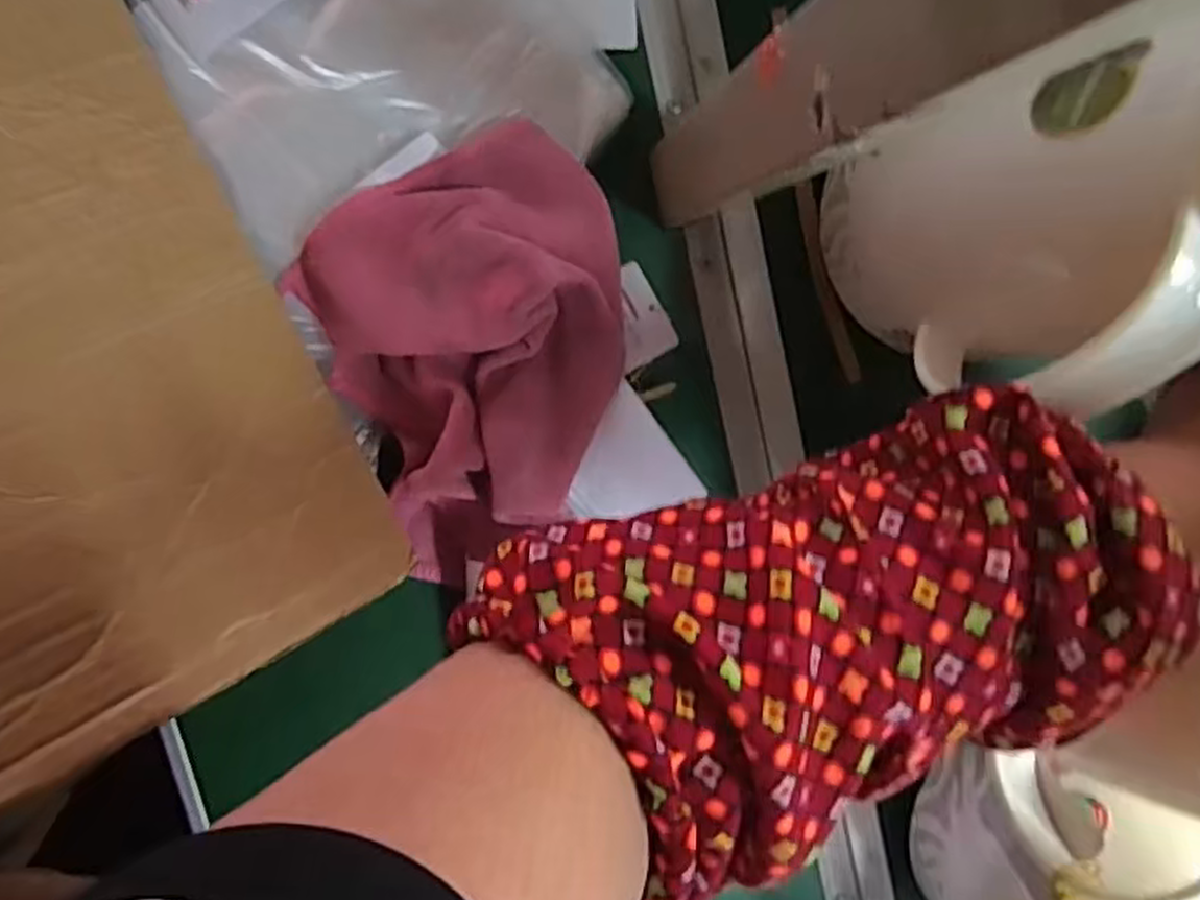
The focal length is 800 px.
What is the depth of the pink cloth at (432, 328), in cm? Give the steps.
Edge pixels: (404, 175), (560, 517)
Physical span ≈ 19.2 cm
Span in pixels = sqrt((560 - 404)^2 + (517 - 175)^2) = 376 px
Depth = focal length * physical span / span in pixels = 800 * 19.2 / 376 = 40.9 cm
